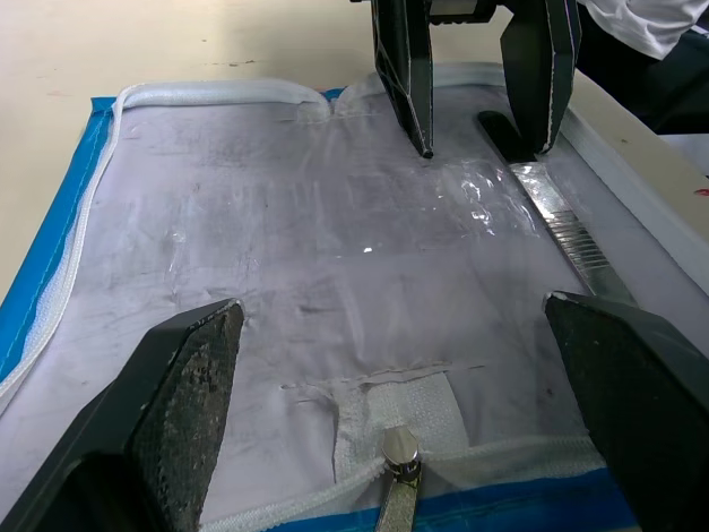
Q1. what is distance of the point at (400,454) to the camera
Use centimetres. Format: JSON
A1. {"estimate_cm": 8.4}

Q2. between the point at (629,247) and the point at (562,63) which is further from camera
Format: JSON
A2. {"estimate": "point at (562,63)"}

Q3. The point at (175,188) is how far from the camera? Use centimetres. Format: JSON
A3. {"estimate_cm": 14.1}

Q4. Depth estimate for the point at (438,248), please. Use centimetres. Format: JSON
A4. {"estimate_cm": 12.0}

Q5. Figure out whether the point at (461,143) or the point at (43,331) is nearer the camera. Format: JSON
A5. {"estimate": "point at (43,331)"}

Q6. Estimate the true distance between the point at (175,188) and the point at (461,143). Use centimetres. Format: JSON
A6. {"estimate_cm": 9.6}

